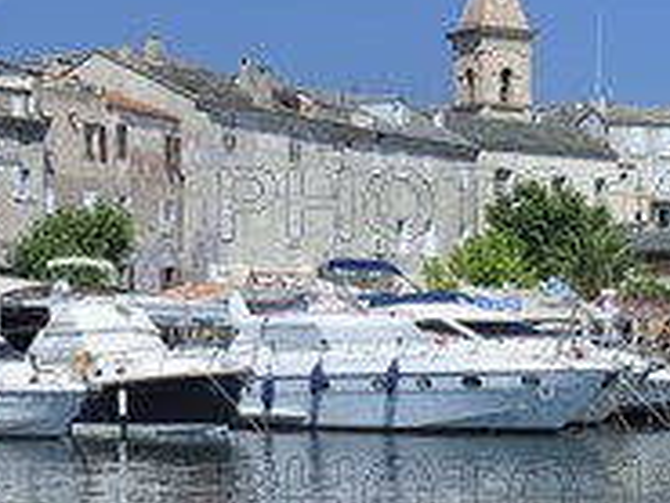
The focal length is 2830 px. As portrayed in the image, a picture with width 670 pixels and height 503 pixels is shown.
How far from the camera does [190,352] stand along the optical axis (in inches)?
2471

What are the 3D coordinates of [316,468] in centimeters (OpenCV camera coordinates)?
(-32, 390, 5096)

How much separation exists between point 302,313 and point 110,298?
226 inches

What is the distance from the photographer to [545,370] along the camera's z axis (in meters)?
60.6

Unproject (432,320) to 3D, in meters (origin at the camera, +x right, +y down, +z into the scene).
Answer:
(2.18, 1.54, 63.33)

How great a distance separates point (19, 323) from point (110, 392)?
1290 centimetres

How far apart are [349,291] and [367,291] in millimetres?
4253

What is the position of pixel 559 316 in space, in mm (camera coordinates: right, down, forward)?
(5383, 1569, 67801)

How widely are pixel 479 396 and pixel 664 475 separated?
1266 cm

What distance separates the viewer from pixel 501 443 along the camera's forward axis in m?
58.2

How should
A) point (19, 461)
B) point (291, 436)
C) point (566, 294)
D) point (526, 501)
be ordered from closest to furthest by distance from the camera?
point (526, 501) → point (19, 461) → point (291, 436) → point (566, 294)

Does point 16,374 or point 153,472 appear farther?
point 16,374

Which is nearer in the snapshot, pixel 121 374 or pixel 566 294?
pixel 121 374

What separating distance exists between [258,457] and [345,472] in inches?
177

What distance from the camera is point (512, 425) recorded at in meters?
60.9

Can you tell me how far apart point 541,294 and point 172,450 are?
60.7ft

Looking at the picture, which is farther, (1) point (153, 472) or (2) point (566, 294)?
(2) point (566, 294)

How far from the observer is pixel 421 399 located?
2422 inches

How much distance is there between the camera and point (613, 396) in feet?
213

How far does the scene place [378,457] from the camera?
53.8m

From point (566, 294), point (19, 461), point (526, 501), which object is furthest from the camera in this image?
point (566, 294)

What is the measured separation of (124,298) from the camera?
69.7 m

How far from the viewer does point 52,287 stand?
237 feet
